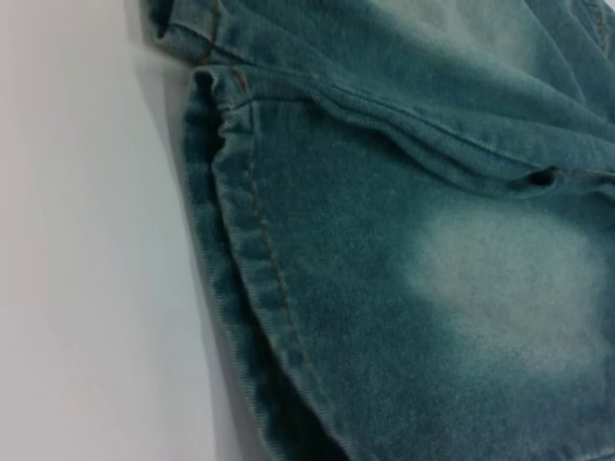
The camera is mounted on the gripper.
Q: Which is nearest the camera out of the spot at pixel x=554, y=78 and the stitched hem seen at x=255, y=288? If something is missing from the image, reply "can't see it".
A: the stitched hem seen at x=255, y=288
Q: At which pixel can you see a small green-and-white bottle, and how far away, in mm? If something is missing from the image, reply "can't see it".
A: can't see it
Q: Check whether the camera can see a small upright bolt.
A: No.
